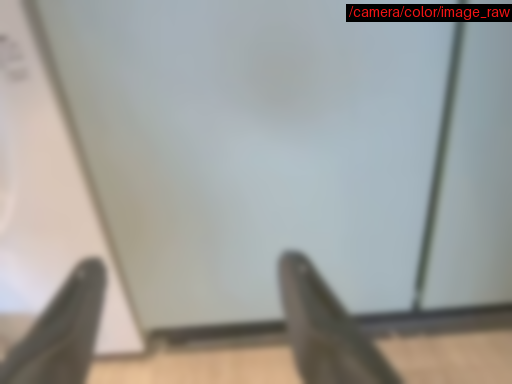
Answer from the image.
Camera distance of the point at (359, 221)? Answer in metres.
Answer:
The point at (359, 221) appears at a camera distance of 0.555 m.
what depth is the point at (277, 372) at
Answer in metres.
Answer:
The camera's distance to the point at (277, 372) comes out to 0.655 m.
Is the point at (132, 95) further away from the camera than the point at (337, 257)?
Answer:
no
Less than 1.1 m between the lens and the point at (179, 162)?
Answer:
yes
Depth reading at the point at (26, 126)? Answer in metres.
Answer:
The point at (26, 126) sits 0.454 m from the camera.
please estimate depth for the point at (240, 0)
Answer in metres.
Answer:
In camera coordinates, the point at (240, 0) has a depth of 0.413 m.
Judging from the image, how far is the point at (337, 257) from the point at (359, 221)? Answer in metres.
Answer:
Between the point at (337, 257) and the point at (359, 221), the distance is 0.062 m.
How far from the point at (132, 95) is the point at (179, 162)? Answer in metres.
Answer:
The distance from the point at (179, 162) to the point at (132, 95) is 0.094 m.
